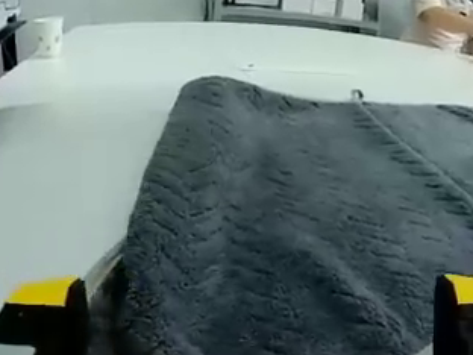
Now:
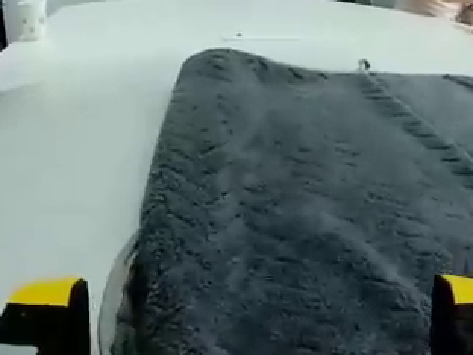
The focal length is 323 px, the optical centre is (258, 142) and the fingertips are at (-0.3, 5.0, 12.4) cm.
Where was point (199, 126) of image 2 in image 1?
[190, 147]
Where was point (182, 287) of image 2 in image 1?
[159, 286]
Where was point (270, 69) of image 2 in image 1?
[263, 96]
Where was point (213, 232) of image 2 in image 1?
[193, 242]
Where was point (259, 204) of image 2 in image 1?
[241, 220]
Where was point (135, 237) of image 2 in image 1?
[122, 242]
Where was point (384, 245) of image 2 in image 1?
[357, 263]
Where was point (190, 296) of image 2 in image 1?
[165, 295]
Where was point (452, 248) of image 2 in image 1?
[425, 268]
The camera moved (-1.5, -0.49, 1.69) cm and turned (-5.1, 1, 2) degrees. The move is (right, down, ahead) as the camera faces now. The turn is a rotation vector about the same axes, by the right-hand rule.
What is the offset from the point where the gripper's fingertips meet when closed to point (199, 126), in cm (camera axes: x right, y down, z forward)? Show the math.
Same point in image 1: (190, 147)
Lens distortion: too large to triangulate
Estimated depth ≈ 23.8 cm
Right of the camera = (x - centre x) × depth / focal length = (199 - 258) × 23.8 / 323 = -4.3 cm
Down from the camera = (y - centre y) × depth / focal length = (126 - 142) × 23.8 / 323 = -1.2 cm
Offset = (right, down, depth) - fingertips = (-4.3, -1.2, 23.8) - (-0.3, 5.0, 12.4) = (-4.0, -6.2, 11.4) cm
Between the fingers? no
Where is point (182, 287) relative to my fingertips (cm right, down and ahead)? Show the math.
Same point in image 1: (159, 286)
Lens distortion: too large to triangulate
Estimated depth ≈ 13.4 cm
Right of the camera ≈ -3.5 cm
Down from the camera ≈ 6.6 cm
Offset = (right, down, depth) - fingertips = (-3.5, 6.6, 13.4) - (-0.3, 5.0, 12.4) = (-3.2, 1.6, 1.0) cm
Between the fingers? maybe
